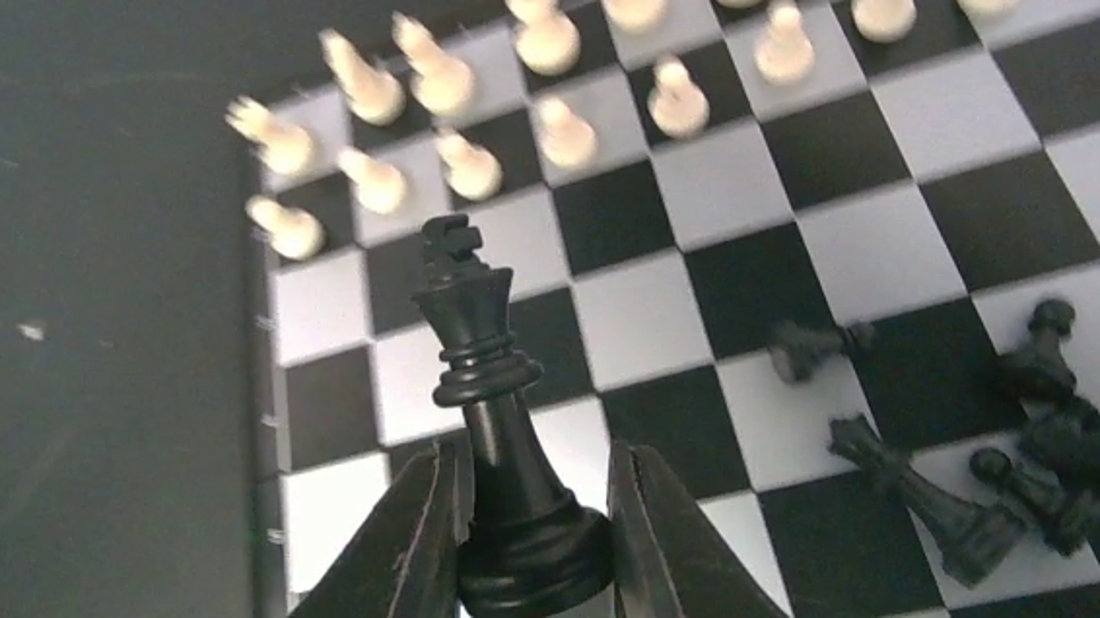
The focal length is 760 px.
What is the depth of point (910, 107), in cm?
20.5
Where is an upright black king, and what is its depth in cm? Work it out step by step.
Pixel: (488, 364)
Edge pixels: (489, 265), (542, 617)
Span in the image = √((542 − 489)² + (617 − 265)²) = 356 px
True span ≈ 3.9 cm
Distance from the camera = focal length × true span ÷ span in the image = 760 × 3.9 ÷ 356 = 8.3 cm
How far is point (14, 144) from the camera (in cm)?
34.0
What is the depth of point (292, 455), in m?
0.223
